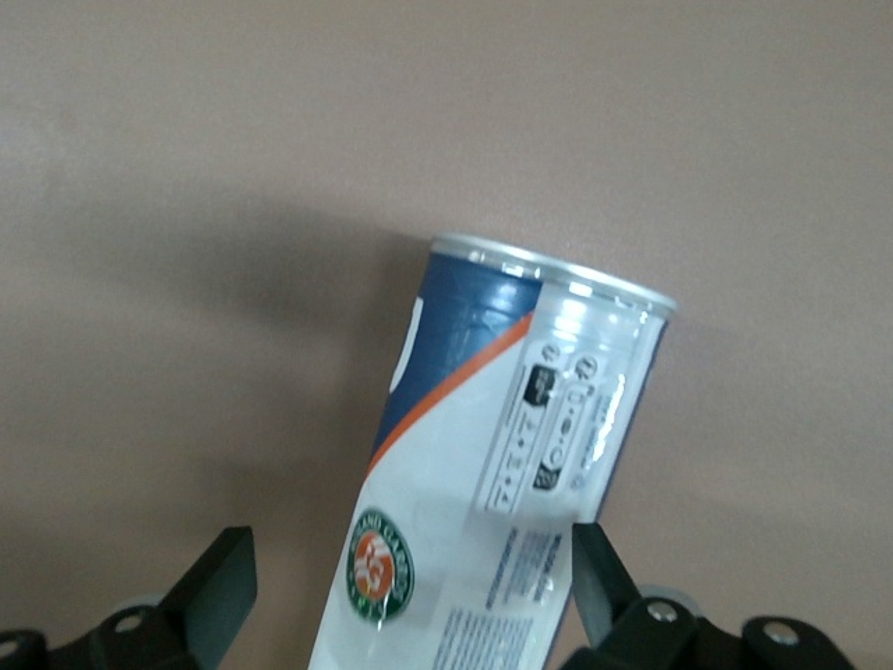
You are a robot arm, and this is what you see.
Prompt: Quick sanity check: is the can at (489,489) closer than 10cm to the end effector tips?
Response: Yes.

